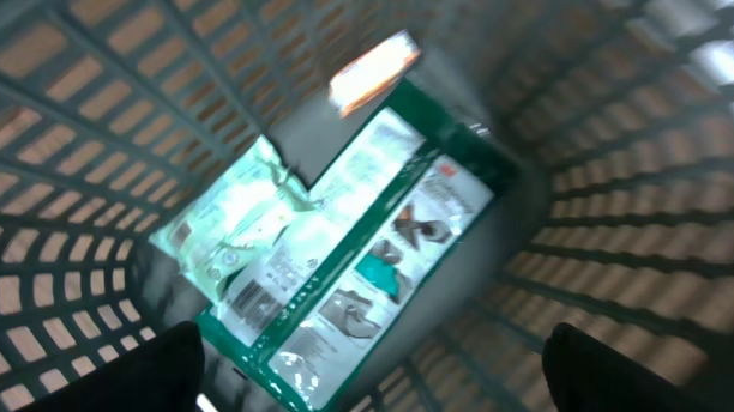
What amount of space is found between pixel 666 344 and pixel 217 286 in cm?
30.4

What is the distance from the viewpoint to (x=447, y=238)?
13.68 inches

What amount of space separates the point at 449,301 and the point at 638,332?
0.168 meters

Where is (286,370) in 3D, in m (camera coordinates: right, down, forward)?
(-0.068, 0.139, 0.328)

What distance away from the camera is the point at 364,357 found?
330 mm

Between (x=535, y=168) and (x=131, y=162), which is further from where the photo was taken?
(x=535, y=168)

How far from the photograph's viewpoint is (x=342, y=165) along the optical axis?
349 millimetres

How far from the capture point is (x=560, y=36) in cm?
25.1

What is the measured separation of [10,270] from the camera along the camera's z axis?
22.3 cm

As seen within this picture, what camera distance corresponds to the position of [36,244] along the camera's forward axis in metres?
0.231

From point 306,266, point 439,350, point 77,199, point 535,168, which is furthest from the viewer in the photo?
point 535,168

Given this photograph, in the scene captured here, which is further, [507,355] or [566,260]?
[566,260]

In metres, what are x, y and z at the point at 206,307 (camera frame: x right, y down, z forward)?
(-0.137, 0.086, 0.332)

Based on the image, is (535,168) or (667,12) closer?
(667,12)

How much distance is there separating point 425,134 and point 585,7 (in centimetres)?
16.0

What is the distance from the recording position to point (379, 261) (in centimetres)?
34.1

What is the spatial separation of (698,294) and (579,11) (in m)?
0.167

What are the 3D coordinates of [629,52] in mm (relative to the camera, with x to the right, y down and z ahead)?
(152, -89, 222)

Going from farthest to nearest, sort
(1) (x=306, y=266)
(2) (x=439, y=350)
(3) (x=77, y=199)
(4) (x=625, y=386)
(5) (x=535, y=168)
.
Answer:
(5) (x=535, y=168) → (1) (x=306, y=266) → (2) (x=439, y=350) → (3) (x=77, y=199) → (4) (x=625, y=386)

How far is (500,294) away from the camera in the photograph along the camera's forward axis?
0.303 metres

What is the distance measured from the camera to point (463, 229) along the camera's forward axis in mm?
350

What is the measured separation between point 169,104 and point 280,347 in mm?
213
